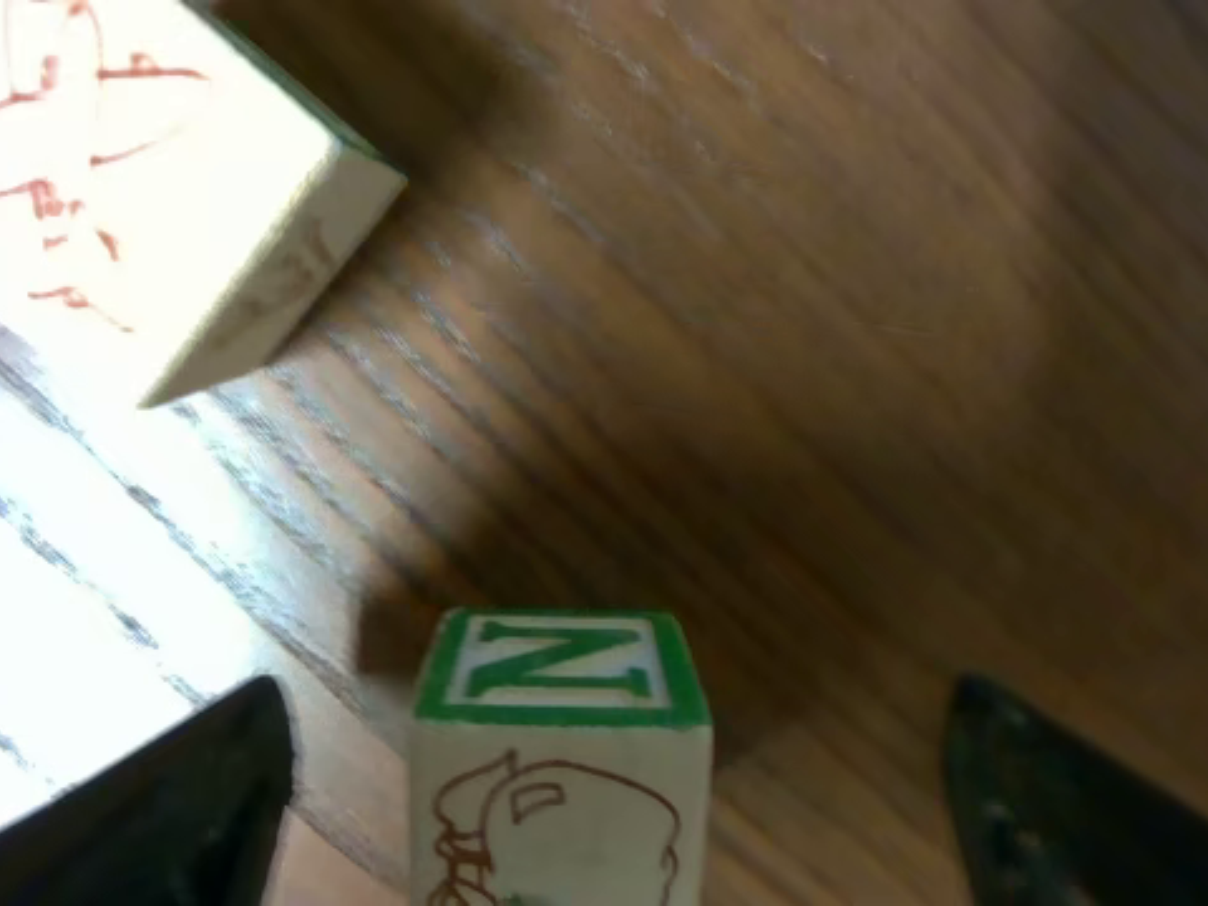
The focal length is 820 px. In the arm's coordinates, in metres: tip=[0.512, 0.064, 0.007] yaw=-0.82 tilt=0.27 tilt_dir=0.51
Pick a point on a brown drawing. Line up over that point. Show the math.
Brown drawing: at (502, 796)
Spot straight below the gripper: (602, 749)
Offset right in the image: about -0.010 m
Offset up in the image: about 0.005 m (measured in the arm's xy plane; from this camera angle, the point appears below the landing spot)
Image right, in the arm's axes = (cos(yaw), sin(yaw)) = (cos(-0.82), sin(-0.82)) = (0.682, -0.731)
Image up, in the arm's axes = (-sin(yaw), cos(yaw)) = (0.731, 0.682)
Move = offset right * image right + offset up * image up = -0.010 * (0.682, -0.731) + 0.005 * (0.731, 0.682) = (-0.003, 0.011) m
Target = tip + move = (0.512, 0.064) + (-0.003, 0.011) = (0.509, 0.075) m
Length of the move = sqrt((-0.003)^2 + 0.011^2) = 0.011 m
Lined up to begin with (within 0.02 m)? 0.011 < 0.02, so yes
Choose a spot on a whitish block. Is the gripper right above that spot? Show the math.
Whitish block: at (564, 726)
Spot straight below the gripper: (602, 749)
Offset right in the image: about -0.004 m
Offset up in the image: about 0.013 m
Image right, in the arm's axes = (cos(yaw), sin(yaw)) = (cos(-0.82), sin(-0.82)) = (0.682, -0.731)
Image up, in the arm's axes = (-sin(yaw), cos(yaw)) = (0.731, 0.682)
Move = offset right * image right + offset up * image up = -0.004 * (0.682, -0.731) + 0.013 * (0.731, 0.682) = (0.007, 0.012) m
Target = tip + move = (0.512, 0.064) + (0.007, 0.012) = (0.519, 0.076) m
Length of the move = sqrt(0.007^2 + 0.012^2) = 0.014 m
Lined up (within 0.02 m)? 0.014 < 0.02, so yes
